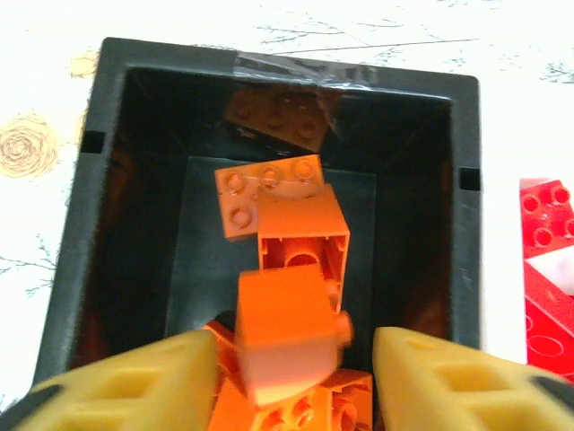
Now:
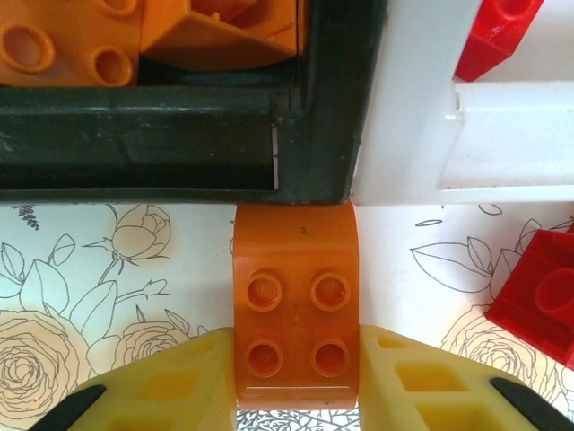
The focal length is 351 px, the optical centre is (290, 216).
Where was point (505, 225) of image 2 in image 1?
out of view
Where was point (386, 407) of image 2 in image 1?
on the gripper
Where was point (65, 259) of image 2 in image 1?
out of view
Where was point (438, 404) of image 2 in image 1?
on the gripper
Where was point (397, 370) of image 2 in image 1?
on the gripper
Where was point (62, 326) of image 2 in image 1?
out of view
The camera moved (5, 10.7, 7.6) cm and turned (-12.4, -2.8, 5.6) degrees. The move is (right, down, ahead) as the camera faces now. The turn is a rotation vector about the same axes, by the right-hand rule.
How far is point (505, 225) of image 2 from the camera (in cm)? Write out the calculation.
Match in image 1: out of view, so can't triangulate
Estimated depth ≈ 10.5 cm
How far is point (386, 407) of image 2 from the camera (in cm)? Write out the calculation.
Match in image 1: it moves with the camera, so can't triangulate
Estimated depth ≈ 6.5 cm
